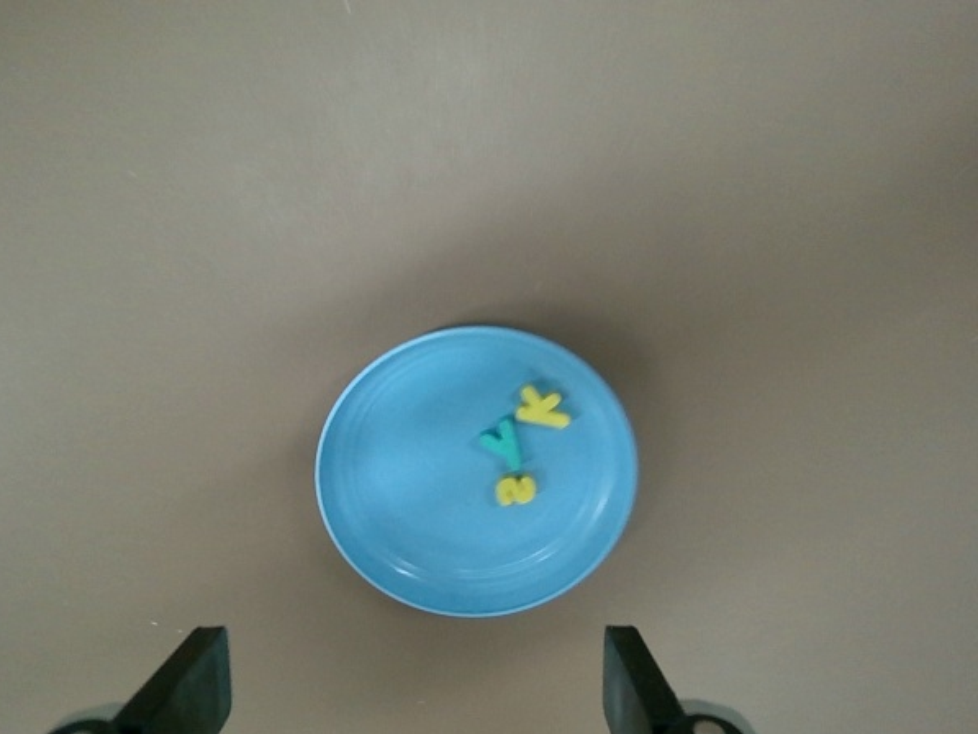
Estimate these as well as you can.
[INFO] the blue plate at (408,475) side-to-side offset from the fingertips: Left 22 mm.
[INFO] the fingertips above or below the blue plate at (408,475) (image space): Below.
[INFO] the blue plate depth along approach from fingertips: 244 mm.
